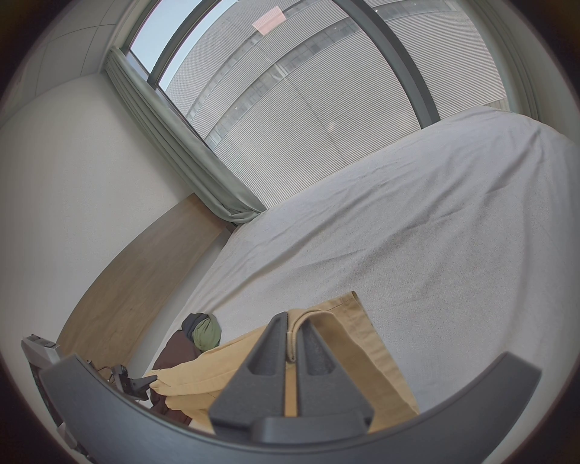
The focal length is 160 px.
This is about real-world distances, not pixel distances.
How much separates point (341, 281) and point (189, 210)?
1.172 meters

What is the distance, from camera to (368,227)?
36.1 centimetres

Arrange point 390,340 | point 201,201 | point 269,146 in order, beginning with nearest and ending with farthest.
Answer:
point 390,340 < point 269,146 < point 201,201

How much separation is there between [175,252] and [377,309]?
43.36 inches

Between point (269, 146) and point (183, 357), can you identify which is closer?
point (183, 357)

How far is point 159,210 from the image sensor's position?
2.989 feet

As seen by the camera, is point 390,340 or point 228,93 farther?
point 228,93

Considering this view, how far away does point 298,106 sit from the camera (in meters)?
0.808

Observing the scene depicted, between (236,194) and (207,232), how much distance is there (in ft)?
1.194

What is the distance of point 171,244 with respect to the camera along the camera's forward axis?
0.876 metres

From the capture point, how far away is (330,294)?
0.293 m

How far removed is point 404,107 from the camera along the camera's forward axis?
0.639 metres

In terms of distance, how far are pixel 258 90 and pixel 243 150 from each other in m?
0.431

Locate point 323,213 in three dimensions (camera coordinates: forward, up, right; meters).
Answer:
(0.567, 0.069, 0.124)

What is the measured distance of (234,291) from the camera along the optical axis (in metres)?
0.526

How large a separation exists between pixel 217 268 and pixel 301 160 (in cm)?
87.6

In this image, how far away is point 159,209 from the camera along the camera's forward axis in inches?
36.06

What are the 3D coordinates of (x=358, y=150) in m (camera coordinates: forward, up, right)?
(0.886, 0.523, 0.441)

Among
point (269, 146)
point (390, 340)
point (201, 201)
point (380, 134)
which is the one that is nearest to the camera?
point (390, 340)

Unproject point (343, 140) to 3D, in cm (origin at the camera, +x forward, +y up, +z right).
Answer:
(87.1, 58.2, 34.0)

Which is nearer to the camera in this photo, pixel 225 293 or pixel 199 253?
pixel 225 293

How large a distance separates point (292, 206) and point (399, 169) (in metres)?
0.556

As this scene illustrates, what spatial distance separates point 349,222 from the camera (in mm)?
427
